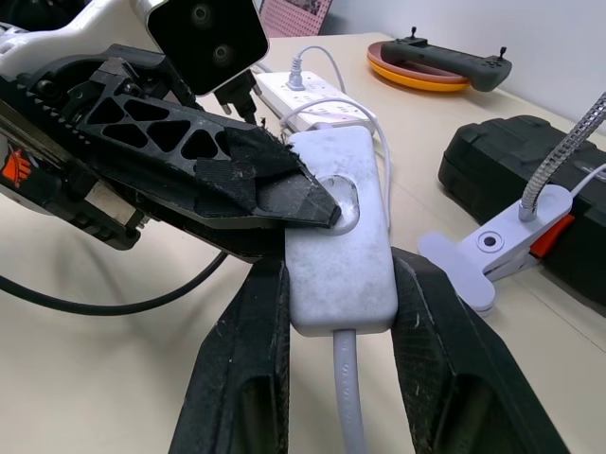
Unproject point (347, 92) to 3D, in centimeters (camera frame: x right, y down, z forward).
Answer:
(7.2, -19.4, 53.6)

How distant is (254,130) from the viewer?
0.307 ft

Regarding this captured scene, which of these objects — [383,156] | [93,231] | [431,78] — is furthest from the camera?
[431,78]

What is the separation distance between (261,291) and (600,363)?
0.270 m

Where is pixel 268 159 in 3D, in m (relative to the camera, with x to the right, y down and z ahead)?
(-0.007, -0.017, 0.092)

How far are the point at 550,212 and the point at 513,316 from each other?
75 mm

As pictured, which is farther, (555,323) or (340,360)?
(555,323)

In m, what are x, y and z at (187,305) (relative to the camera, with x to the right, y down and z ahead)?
(-0.067, 0.047, 0.226)

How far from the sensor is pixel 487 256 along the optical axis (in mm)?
250

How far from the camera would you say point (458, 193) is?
13.31 inches

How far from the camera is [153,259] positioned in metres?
0.249

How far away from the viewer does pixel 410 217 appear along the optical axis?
1.067 feet

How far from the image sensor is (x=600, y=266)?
25.1 cm

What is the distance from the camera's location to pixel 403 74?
560 mm

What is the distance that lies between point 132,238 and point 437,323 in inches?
4.18

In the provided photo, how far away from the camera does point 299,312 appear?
0.081 m

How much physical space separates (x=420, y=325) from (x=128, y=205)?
0.093 m

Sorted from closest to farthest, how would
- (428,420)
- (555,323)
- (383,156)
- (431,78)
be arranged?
(428,420), (555,323), (383,156), (431,78)

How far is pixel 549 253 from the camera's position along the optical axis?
276 millimetres

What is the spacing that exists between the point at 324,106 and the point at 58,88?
339 mm

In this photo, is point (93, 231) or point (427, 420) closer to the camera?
point (427, 420)

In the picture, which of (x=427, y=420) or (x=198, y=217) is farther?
(x=198, y=217)

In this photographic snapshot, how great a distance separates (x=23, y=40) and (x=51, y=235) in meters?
0.179
